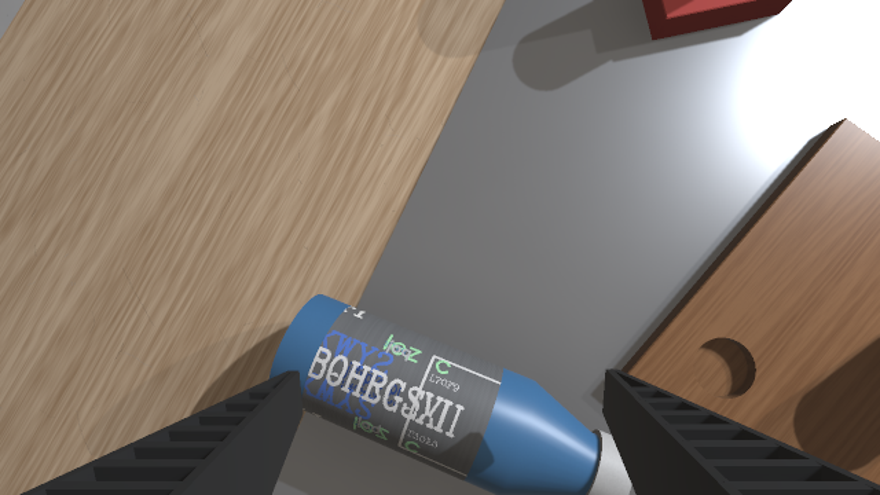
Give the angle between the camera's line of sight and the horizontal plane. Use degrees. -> 81
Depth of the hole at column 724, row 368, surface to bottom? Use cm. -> 0.7
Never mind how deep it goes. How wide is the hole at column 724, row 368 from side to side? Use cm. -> 2.6
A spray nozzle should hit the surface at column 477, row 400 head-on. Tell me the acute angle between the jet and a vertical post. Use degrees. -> 27
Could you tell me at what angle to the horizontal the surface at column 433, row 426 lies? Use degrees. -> 10
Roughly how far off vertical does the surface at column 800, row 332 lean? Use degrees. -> 90
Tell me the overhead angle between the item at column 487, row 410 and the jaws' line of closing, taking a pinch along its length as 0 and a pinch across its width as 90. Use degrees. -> 22
